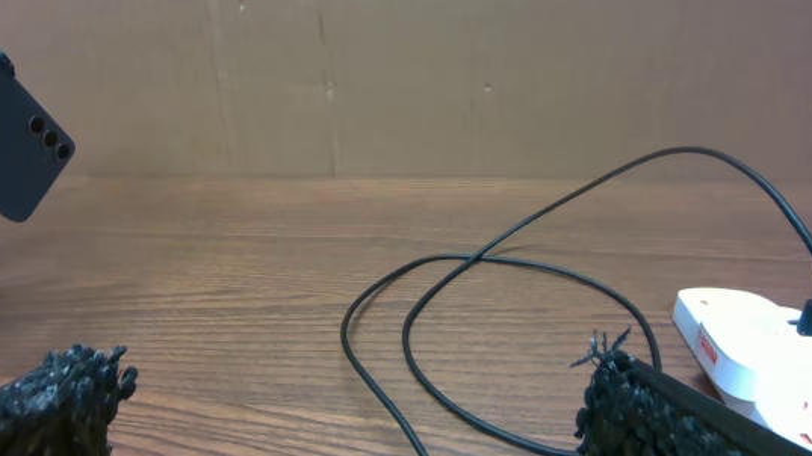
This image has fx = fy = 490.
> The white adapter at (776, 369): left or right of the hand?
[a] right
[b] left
a
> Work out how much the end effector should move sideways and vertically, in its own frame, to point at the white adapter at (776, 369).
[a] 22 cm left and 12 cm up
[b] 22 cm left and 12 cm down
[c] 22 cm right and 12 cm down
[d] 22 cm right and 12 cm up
c
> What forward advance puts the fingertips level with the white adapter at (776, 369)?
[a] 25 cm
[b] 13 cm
b
